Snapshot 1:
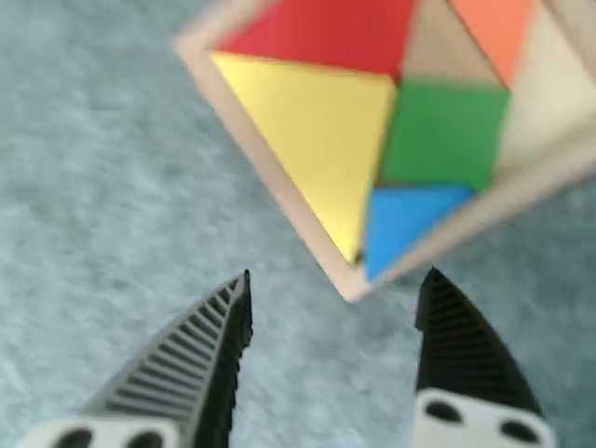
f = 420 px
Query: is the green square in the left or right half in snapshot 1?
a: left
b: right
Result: b: right
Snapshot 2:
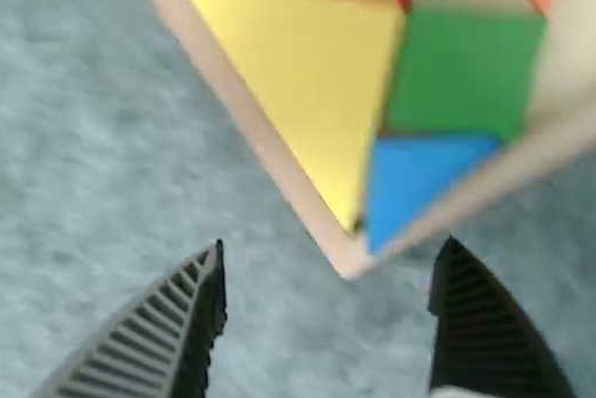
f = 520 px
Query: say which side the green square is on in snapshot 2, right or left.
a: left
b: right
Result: b: right
